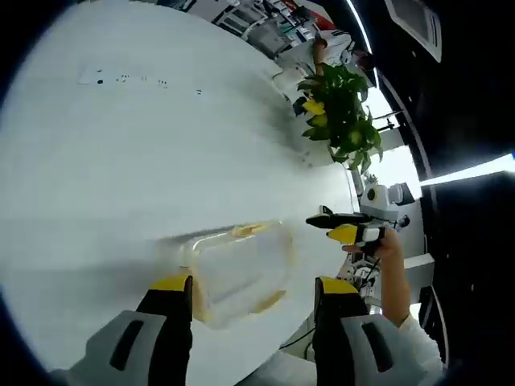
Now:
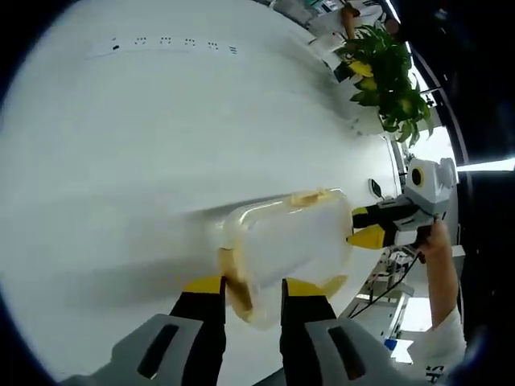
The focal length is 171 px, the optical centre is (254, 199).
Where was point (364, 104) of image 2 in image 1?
[315, 139]
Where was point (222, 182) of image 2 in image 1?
[183, 214]
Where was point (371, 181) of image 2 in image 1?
[322, 207]
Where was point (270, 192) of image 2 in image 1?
[222, 222]
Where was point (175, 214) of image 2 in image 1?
[148, 239]
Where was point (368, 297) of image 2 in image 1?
hidden
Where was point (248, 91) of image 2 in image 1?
[208, 133]
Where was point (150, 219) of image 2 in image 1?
[128, 241]
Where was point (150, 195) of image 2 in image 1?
[129, 222]
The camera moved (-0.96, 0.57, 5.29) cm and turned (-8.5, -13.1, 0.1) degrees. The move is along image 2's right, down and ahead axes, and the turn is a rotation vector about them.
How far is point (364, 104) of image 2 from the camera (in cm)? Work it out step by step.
In image 1: (315, 139)
Lens distortion: too large to triangulate
Estimated depth ≈ 32.9 cm
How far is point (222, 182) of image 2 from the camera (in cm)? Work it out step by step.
In image 1: (183, 214)
Lens distortion: small
With the camera's turn undone = (183, 214) rotated by (8.5, 13.1, -0.1) degrees = (226, 188)
Shift in y = 188 - 182 = 6 px, too small to triangulate
Estimated depth ≈ 18.8 cm
